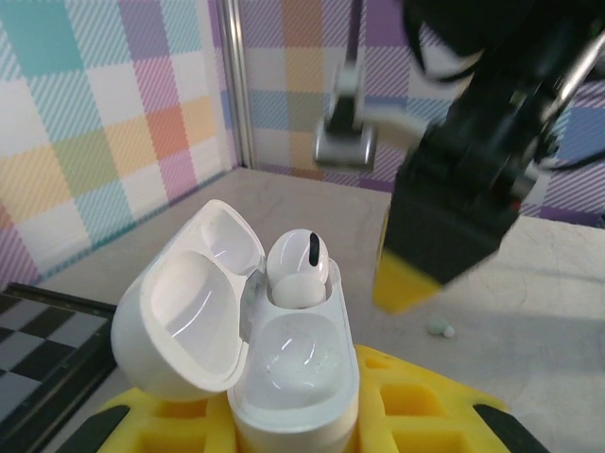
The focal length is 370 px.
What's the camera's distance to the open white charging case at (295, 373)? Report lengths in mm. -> 62 millimetres
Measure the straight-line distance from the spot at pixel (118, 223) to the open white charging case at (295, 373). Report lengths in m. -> 0.666 metres
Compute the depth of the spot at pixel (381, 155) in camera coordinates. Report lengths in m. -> 0.775 metres
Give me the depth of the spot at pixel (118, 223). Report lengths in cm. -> 64.9 centimetres
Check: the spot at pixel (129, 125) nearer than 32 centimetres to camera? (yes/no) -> No
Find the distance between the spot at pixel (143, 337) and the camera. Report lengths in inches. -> 1.9 inches
